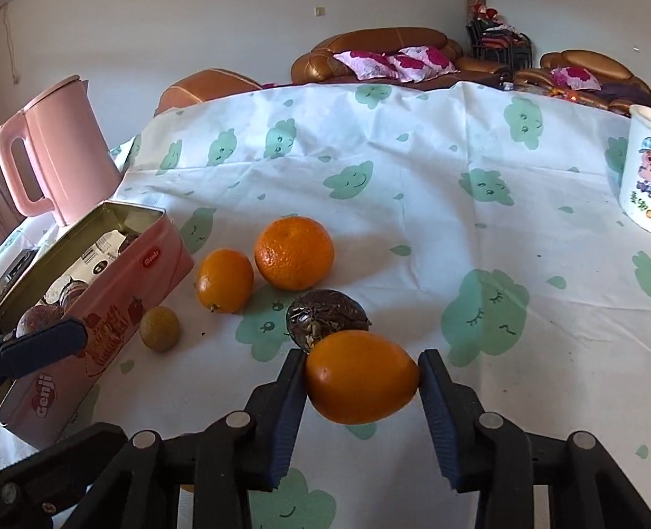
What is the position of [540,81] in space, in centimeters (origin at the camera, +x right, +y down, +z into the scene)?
(203.1, -183.9, 226.6)

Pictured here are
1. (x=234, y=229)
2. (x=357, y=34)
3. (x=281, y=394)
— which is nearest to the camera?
(x=281, y=394)

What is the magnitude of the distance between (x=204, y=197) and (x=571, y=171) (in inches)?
15.35

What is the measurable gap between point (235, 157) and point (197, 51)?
2296 mm

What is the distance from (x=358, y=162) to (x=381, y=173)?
4.2cm

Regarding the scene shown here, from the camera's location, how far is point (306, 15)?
2215 mm

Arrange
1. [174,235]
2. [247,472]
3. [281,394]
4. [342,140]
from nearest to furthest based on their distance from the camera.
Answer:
[247,472], [281,394], [174,235], [342,140]

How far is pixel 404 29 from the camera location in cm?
258.1

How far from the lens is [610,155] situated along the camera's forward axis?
0.229 m

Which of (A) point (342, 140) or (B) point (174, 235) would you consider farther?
(A) point (342, 140)

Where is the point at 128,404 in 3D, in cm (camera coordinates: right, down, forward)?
(-11.9, 8.0, 15.3)

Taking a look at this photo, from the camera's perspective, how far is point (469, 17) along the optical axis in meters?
3.013

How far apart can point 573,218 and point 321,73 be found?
98.48 inches

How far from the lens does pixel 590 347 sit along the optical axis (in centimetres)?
12.4

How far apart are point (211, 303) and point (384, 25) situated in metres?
3.553

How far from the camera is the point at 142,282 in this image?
199 millimetres

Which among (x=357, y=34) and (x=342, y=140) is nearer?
(x=342, y=140)

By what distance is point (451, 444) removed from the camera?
6.9 centimetres

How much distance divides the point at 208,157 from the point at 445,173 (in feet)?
1.020

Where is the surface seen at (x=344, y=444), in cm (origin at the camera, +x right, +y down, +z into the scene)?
(0.6, 7.7, 12.3)

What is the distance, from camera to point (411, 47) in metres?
2.553

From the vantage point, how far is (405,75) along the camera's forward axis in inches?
87.21

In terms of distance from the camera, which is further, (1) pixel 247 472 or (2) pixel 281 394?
(2) pixel 281 394
